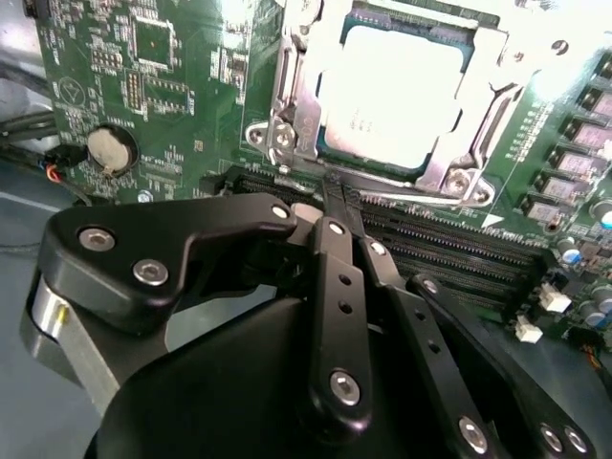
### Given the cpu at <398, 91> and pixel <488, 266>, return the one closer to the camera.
The cpu at <398, 91>

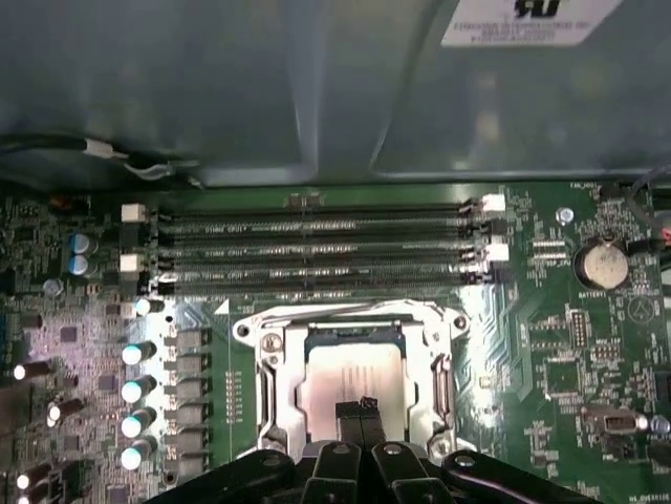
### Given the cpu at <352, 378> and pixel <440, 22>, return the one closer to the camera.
Pixel <440, 22>

